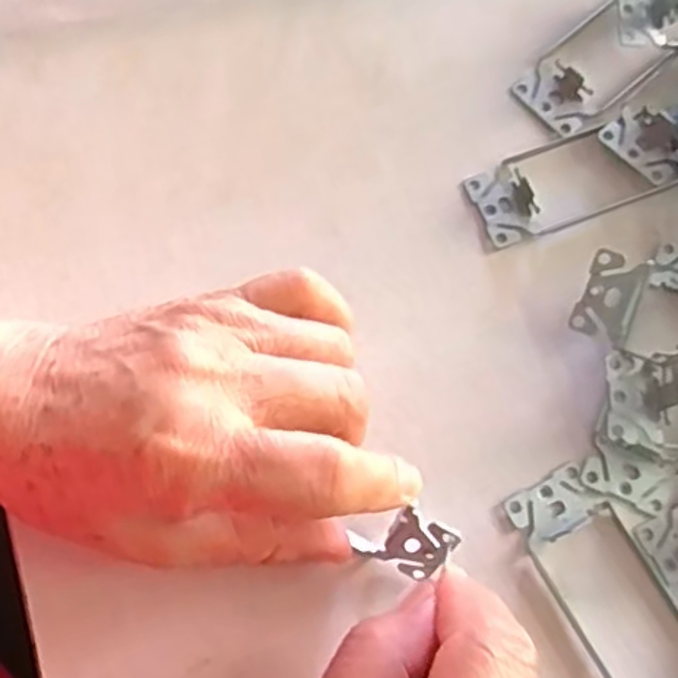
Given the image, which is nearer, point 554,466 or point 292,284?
point 292,284

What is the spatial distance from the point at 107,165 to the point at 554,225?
185 mm

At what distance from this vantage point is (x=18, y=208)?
329 millimetres

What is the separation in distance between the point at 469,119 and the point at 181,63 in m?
0.125

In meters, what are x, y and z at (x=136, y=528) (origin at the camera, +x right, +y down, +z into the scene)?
(-0.064, 0.059, 0.254)

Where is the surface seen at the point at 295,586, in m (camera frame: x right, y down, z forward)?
(-0.015, 0.089, 0.292)

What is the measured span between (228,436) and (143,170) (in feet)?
0.487

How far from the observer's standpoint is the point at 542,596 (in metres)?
0.296

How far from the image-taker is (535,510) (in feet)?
0.995

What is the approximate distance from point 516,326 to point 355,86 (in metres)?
0.123

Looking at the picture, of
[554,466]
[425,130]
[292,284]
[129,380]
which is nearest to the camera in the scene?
[129,380]

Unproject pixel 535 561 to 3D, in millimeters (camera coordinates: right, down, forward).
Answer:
(71, 81, 299)

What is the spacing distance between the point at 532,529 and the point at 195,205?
18.2cm

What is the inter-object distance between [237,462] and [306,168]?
15.0 cm

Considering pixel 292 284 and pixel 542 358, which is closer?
pixel 292 284

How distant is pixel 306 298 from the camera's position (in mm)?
275

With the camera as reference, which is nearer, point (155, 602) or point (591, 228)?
point (155, 602)

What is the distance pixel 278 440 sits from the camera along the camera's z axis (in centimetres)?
23.4

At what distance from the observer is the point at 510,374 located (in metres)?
0.320

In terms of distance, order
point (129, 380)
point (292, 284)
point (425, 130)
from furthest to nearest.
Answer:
point (425, 130) → point (292, 284) → point (129, 380)

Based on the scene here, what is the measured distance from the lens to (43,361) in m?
0.265

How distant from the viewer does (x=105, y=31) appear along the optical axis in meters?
0.350

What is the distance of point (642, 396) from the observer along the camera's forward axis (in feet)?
1.023
